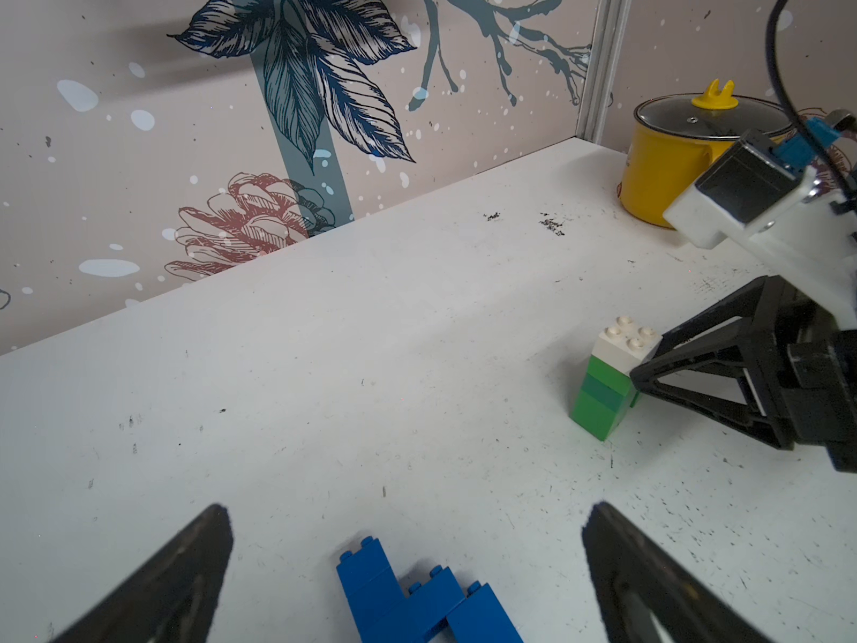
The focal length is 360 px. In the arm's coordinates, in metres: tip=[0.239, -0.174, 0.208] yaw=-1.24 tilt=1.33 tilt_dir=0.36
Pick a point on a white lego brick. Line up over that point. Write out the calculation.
White lego brick: pixel (628, 342)
Spot straight below the gripper: below the picture
Offset right in the picture ≈ 0.150 m
Offset up in the picture ≈ 0.143 m
Picture right, in the arm's axes = (cos(yaw), sin(yaw)) = (cos(-1.24), sin(-1.24)) = (0.325, -0.946)
Picture up, in the arm's axes = (-sin(yaw), cos(yaw)) = (0.946, 0.325)
Move = offset right × picture right + offset up × picture up = 0.150 × (0.325, -0.946) + 0.143 × (0.946, 0.325) = (0.184, -0.095) m
New position = tip + move = (0.239, -0.174) + (0.184, -0.095) = (0.423, -0.269) m
Distance to move = √(0.184² + (-0.095)²) = 0.207 m
Already lined up (within 0.02 m)? 0.207 ≥ 0.02, so no
